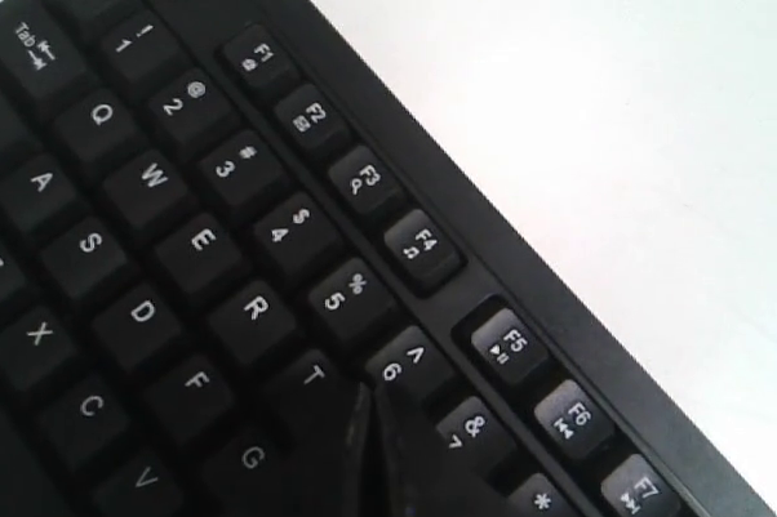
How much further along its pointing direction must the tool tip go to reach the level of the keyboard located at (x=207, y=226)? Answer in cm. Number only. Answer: 3.2
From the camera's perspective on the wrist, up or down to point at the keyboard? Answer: up
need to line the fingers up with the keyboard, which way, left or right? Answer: left
